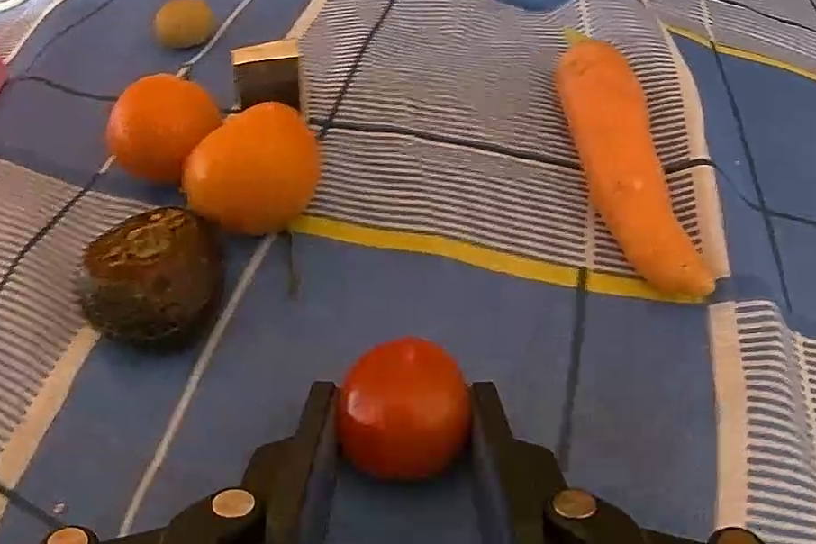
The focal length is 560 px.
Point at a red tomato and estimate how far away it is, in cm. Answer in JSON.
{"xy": [403, 409], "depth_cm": 10.8}
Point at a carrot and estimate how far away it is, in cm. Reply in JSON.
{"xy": [624, 165], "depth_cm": 15.8}
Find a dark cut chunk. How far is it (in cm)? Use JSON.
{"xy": [267, 76], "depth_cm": 17.5}
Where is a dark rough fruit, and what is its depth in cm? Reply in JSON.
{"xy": [150, 273], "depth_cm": 13.2}
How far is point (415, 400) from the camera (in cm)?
10.9
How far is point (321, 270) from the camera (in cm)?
15.8
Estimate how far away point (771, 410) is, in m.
0.114
